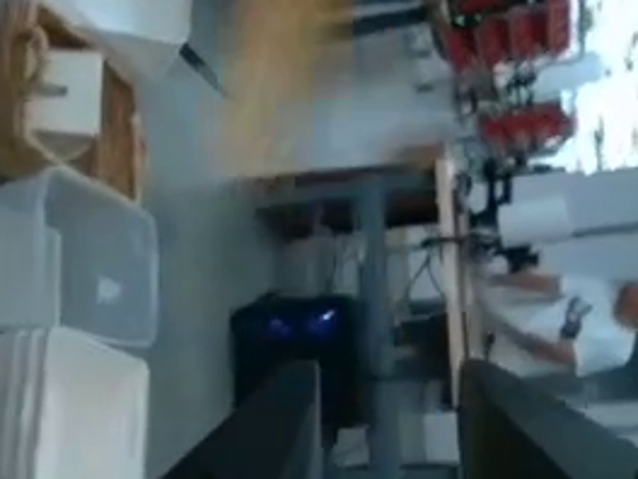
When the spot at (532, 453) and the spot at (610, 226) are compared by camera distance, the farther is the spot at (610, 226).
Between the spot at (395, 470) and the spot at (196, 465), the object deeper in the scene is the spot at (395, 470).
The additional distance from the camera to the spot at (370, 54), beyond the spot at (397, 221), is 0.5 m.
The spot at (27, 434) sits 1.4 m from the camera.
